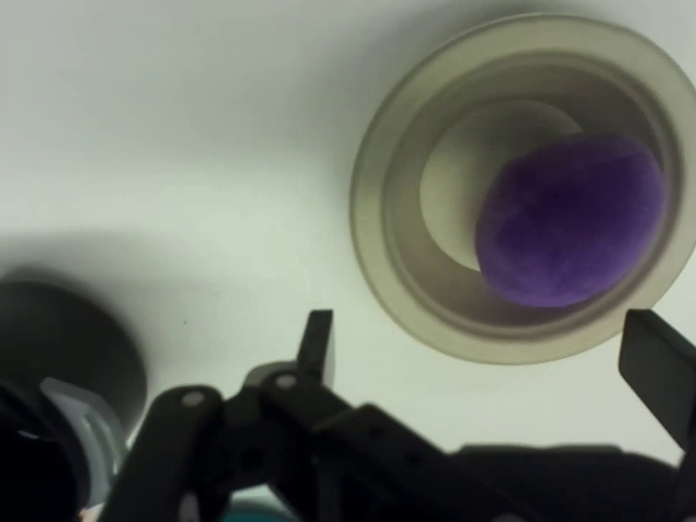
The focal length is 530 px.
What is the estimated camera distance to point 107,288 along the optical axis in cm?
28.7

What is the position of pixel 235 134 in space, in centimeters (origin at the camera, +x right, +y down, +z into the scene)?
(-5.3, -6.0, 25.5)

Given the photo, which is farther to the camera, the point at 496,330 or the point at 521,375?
the point at 521,375

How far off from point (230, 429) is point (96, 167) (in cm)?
19.7

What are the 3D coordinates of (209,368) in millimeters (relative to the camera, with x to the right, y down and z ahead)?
(-79, 61, 306)

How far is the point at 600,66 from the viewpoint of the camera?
210 mm

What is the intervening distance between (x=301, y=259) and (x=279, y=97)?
8.1 centimetres

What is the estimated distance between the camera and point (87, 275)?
0.285 m

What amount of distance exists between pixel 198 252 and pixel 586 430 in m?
0.250

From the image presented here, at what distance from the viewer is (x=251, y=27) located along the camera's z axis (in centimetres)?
23.8

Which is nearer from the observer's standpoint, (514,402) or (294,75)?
(294,75)

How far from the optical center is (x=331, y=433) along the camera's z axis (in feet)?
0.301

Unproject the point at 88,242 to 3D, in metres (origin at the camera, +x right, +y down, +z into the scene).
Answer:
(-0.132, -0.009, 0.278)

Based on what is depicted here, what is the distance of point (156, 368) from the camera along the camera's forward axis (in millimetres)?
306

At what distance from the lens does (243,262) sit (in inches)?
11.03

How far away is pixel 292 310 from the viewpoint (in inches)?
11.43

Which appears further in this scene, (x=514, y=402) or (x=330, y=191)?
(x=514, y=402)

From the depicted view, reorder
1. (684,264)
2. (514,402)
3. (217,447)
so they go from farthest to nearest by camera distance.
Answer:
(514,402) > (684,264) > (217,447)

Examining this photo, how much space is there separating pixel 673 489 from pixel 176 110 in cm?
24.1

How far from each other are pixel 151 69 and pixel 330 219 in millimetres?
106

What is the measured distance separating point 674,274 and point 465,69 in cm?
13.4

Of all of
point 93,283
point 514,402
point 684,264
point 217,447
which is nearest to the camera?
point 217,447

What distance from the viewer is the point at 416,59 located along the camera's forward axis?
0.790ft
